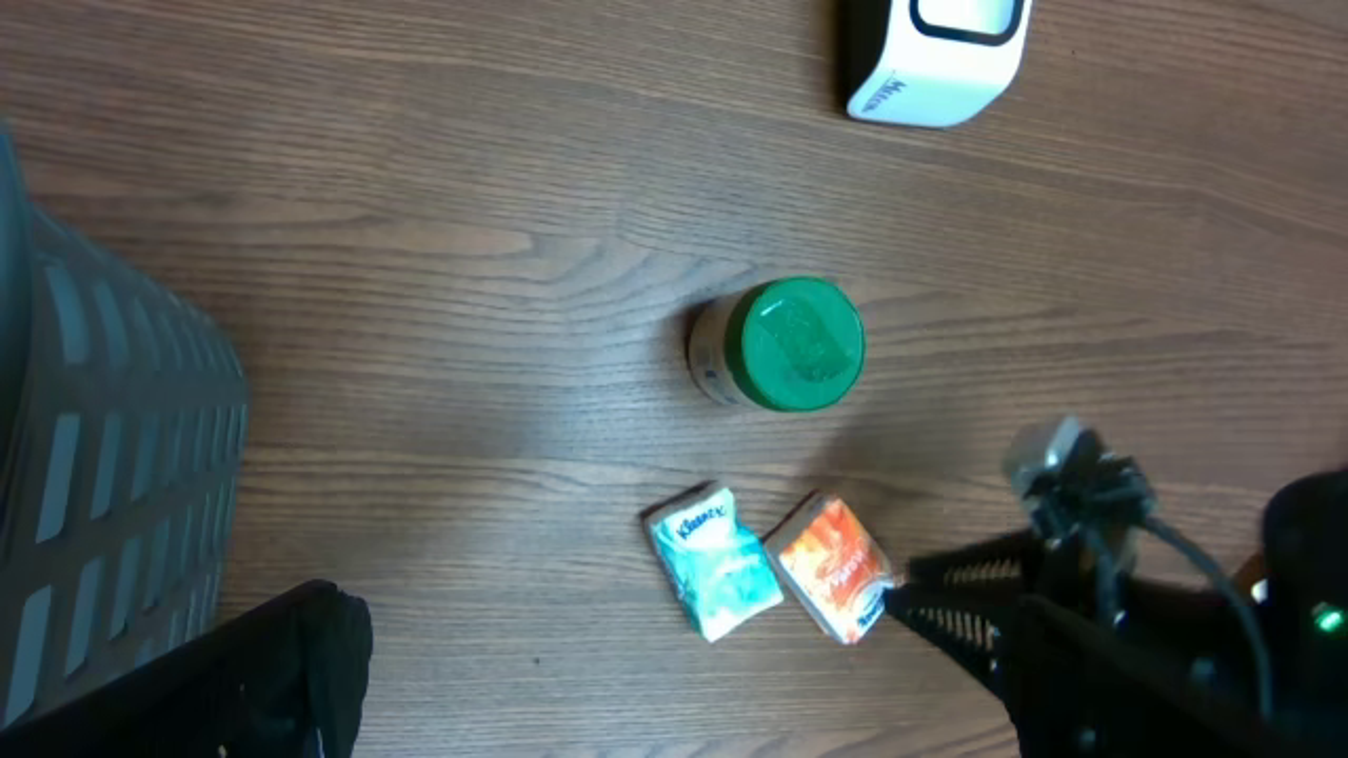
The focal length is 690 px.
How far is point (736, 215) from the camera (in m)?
0.408
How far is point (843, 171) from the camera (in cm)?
42.8
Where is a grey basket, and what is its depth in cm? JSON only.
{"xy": [123, 388], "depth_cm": 17.1}
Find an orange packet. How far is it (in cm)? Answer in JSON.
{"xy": [826, 554], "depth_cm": 39.2}
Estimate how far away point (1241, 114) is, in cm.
52.3
